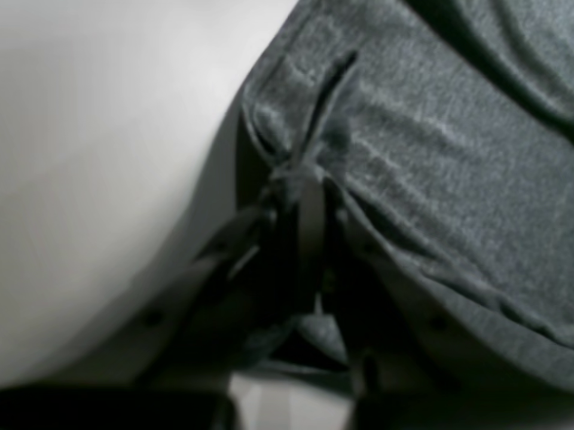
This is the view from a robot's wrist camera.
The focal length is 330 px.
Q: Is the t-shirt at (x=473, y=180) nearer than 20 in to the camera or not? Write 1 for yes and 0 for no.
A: 1
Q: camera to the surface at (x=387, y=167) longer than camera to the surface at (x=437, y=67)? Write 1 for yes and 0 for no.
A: 0
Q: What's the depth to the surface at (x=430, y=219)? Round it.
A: 7 in
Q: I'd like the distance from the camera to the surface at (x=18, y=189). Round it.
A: 4 in
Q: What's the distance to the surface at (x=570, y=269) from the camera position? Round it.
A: 11 in
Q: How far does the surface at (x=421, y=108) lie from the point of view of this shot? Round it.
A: 8 in
